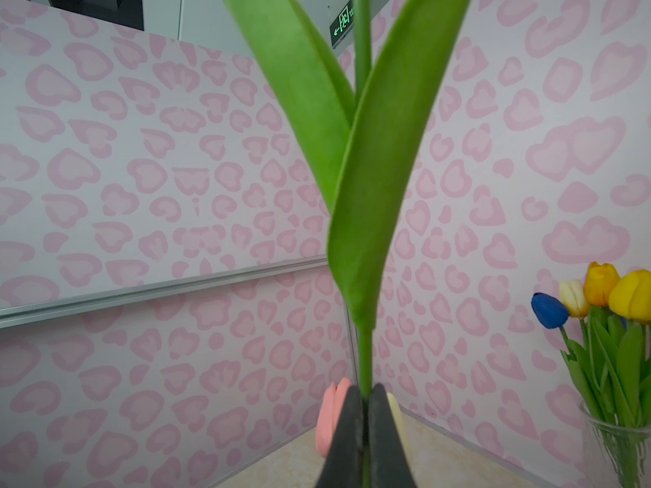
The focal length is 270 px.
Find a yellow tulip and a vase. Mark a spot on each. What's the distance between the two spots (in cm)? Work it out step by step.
Yellow tulip: at (635, 293), depth ~ 25.3 cm
Vase: at (624, 453), depth ~ 28.3 cm
Difference across the image ~ 16.1 cm
Depth difference = 28.3 - 25.3 = 3.0 cm
Total distance = sqrt(difference across the image**2 + depth difference**2) = sqrt(16.1**2 + 3.0**2) = 16.4 cm
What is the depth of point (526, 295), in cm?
47.0
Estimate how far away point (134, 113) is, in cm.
59.7
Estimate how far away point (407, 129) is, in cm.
6.3
